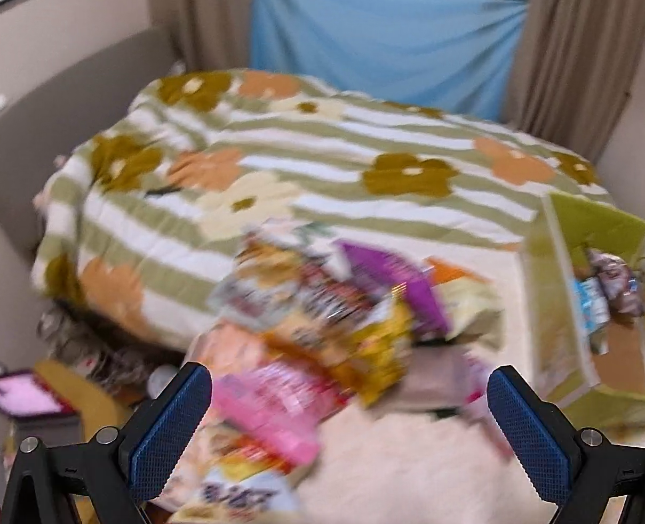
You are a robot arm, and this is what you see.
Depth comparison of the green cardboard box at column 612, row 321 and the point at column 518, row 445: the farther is the green cardboard box at column 612, row 321.
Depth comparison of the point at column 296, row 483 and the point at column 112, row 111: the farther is the point at column 112, row 111.
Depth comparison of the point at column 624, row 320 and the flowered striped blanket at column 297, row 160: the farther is the flowered striped blanket at column 297, row 160.
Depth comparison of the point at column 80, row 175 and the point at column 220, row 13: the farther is the point at column 220, row 13.
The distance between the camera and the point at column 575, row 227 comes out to 0.406 m.
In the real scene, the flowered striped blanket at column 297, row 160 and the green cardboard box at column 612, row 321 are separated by 0.891 m, point to point.
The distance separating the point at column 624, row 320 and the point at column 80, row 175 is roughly 1.220 m.
